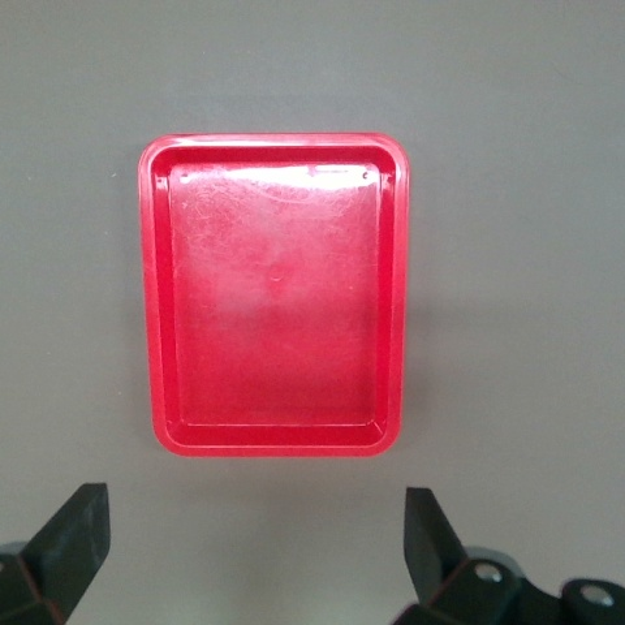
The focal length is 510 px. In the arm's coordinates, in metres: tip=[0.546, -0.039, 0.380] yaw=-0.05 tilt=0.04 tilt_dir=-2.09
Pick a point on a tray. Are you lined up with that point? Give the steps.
Tray: at (272, 294)
Going straight down, the gripper lands at: (288, 315)
Error right in the picture ~ -0.016 m
Error up in the picture ~ 0.022 m
Picture right, in the arm's axes = (cos(yaw), sin(yaw)) = (cos(-0.05), sin(-0.05)) = (0.999, -0.050)
Picture up, in the arm's axes = (-sin(yaw), cos(yaw)) = (0.050, 0.999)
Move = error right * picture right + error up * picture up = -0.016 * (0.999, -0.050) + 0.022 * (0.050, 0.999) = (-0.015, 0.023) m
New position = tip + move = (0.546, -0.039) + (-0.015, 0.023) = (0.531, -0.016) m
Distance to move = sqrt((-0.015)**2 + 0.023**2) = 0.027 m
Lined up (within 0.02 m)? 0.027 >= 0.02, so no
